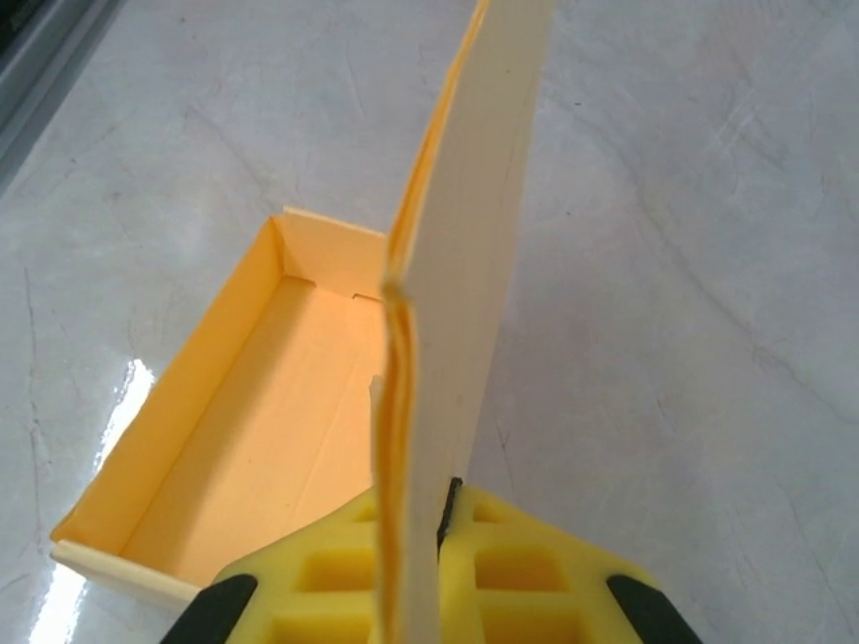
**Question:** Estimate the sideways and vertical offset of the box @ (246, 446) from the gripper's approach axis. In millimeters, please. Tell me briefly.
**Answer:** It's 70 mm to the left and 60 mm down.

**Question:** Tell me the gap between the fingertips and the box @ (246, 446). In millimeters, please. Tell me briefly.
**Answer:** The fingertips are 132 mm from the box @ (246, 446).

